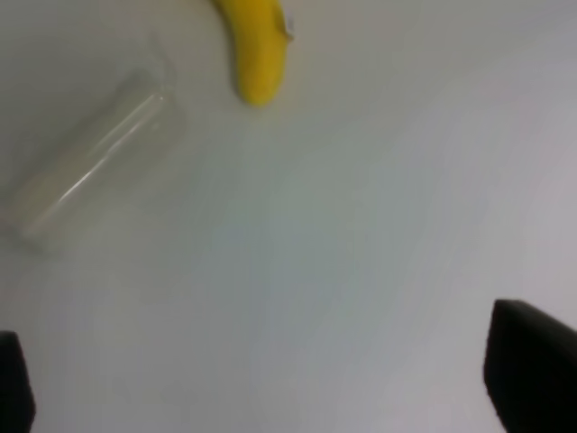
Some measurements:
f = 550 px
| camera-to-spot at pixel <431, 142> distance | 462 mm. |
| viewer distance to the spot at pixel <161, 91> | 447 mm. |
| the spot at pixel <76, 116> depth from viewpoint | 434 mm. |
